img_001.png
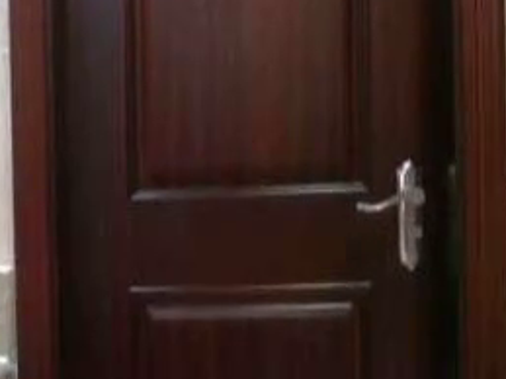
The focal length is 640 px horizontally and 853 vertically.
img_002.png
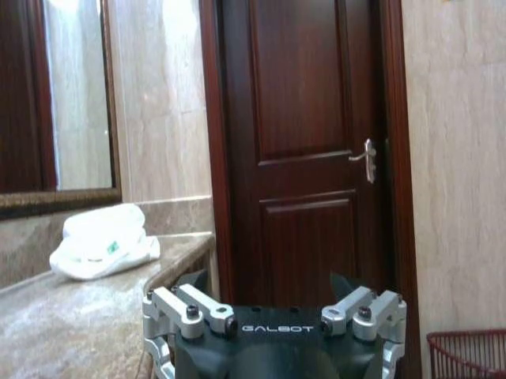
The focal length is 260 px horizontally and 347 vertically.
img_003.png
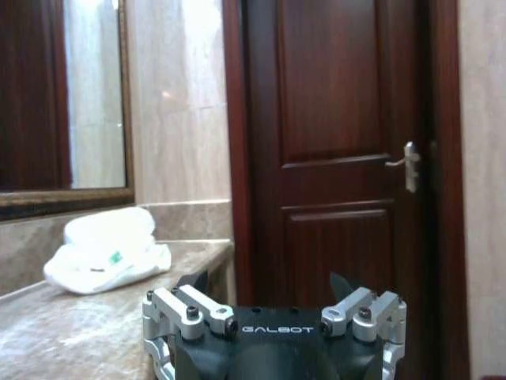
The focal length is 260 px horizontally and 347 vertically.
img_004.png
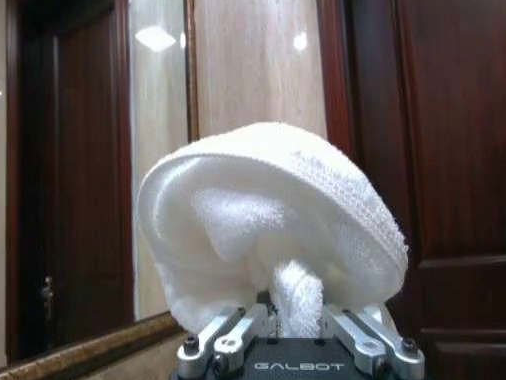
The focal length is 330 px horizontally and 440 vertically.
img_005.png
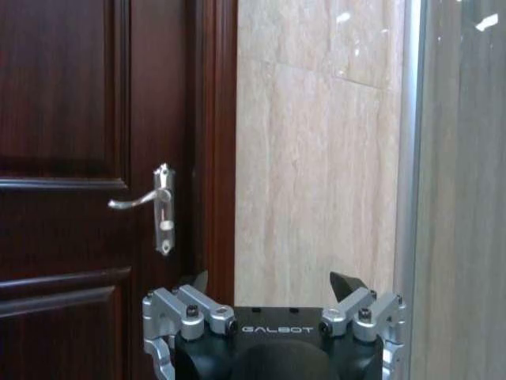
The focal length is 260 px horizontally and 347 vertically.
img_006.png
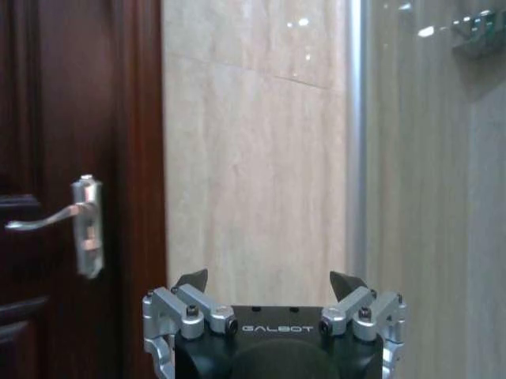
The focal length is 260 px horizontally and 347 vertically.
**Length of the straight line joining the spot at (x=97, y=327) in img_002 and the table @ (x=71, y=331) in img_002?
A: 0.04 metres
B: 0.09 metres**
A

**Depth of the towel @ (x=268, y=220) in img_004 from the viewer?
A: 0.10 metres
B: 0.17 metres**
B

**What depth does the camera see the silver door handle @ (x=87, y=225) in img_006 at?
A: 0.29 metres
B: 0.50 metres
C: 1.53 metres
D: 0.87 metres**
B

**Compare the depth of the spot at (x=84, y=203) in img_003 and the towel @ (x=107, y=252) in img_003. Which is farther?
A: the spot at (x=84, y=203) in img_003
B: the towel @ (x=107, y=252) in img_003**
A

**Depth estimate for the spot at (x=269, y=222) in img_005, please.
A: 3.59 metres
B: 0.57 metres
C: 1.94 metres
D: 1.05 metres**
B

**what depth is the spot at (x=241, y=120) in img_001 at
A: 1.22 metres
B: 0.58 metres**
A

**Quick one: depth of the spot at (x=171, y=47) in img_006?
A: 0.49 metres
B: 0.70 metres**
A

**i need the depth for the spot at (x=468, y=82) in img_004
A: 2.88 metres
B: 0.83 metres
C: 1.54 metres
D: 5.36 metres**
B

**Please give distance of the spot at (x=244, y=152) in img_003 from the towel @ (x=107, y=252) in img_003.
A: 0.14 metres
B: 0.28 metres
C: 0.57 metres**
C

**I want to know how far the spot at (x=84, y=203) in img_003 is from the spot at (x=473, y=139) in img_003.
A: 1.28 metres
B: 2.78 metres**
A

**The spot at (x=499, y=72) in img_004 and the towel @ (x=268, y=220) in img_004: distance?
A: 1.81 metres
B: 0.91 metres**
B

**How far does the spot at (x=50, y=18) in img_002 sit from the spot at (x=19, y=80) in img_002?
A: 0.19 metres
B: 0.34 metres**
B

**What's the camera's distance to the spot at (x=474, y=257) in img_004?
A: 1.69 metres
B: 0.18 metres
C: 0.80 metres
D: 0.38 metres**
C

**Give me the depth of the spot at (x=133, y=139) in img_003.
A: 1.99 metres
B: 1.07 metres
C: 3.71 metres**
B

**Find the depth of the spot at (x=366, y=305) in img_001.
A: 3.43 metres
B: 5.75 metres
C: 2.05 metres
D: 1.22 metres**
D

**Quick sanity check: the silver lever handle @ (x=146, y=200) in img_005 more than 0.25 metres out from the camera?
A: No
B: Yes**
B

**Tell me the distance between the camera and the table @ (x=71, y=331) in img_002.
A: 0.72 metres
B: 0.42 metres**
B

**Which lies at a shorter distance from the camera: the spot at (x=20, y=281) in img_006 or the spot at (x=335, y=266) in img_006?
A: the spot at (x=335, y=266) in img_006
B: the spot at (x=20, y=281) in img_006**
B

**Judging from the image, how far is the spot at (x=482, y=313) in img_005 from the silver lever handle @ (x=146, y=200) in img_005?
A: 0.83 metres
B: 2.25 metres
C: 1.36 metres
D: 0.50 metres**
A

